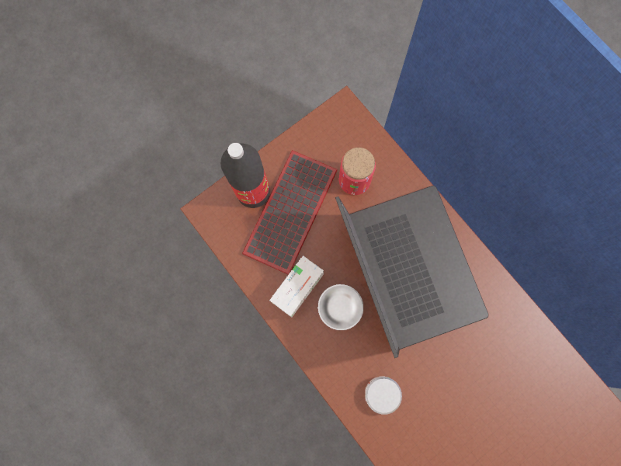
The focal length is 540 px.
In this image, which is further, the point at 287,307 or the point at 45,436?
the point at 45,436

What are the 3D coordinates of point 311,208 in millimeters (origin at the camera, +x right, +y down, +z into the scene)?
(3, -62, 1375)

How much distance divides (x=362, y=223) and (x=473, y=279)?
30.8 centimetres

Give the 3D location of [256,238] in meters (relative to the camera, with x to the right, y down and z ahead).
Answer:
(-0.136, 0.015, 1.361)

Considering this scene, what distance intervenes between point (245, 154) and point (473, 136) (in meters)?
0.78

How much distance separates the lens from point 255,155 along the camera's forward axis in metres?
1.16

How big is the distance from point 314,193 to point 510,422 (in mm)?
729

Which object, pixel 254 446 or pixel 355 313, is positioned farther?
pixel 254 446

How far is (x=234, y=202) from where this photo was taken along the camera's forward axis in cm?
139.9

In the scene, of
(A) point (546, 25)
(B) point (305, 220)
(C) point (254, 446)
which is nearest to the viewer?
(A) point (546, 25)

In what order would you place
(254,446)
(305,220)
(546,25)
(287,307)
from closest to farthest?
(546,25)
(287,307)
(305,220)
(254,446)

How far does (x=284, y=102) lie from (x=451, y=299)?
4.434ft

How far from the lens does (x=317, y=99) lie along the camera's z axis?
7.759 feet

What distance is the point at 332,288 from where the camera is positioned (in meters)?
1.33

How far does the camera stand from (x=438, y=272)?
134.3 centimetres

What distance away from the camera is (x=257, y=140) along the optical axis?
2330 mm

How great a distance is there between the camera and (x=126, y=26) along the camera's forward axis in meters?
2.45

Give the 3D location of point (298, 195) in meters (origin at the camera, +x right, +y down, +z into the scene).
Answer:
(-0.031, -0.097, 1.383)

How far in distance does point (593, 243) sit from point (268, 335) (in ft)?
4.06

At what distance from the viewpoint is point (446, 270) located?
4.409ft

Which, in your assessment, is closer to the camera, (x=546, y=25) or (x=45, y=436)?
(x=546, y=25)

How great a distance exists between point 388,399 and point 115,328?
4.377 ft

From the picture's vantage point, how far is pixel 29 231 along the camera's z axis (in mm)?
2263
